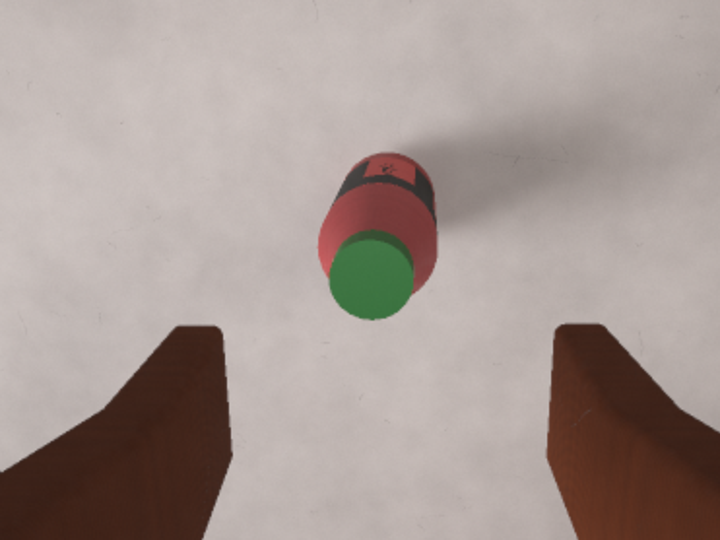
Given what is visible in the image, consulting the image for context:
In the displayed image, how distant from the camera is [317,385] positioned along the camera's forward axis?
1.328ft

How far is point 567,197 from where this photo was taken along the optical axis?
35.7 cm

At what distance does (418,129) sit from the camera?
35.2 centimetres

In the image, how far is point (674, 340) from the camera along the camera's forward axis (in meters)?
0.38

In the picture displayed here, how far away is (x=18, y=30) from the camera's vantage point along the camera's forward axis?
35.2cm

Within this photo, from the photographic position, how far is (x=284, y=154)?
0.36 m

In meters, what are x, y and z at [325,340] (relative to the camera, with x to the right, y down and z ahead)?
(-0.019, 0.039, 0.395)

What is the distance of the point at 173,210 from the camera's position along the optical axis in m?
0.38

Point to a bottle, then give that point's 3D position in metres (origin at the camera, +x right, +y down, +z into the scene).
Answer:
(379, 236), at (0.007, -0.012, 0.251)

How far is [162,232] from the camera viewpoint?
15.04 inches

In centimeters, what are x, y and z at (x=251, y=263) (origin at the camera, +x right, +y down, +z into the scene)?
(-5.9, -0.4, 38.4)
